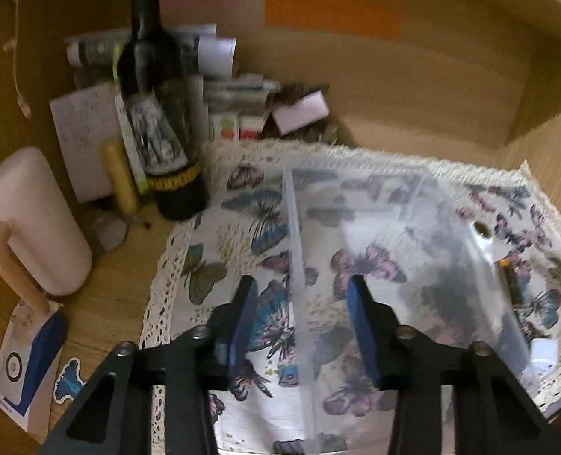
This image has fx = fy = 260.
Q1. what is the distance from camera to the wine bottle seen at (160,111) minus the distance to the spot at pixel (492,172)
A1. -16.3 centimetres

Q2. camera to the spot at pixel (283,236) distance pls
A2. 27.8 centimetres

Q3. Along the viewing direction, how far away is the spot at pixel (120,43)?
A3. 19.1 centimetres

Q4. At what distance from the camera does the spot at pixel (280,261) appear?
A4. 25.5 centimetres

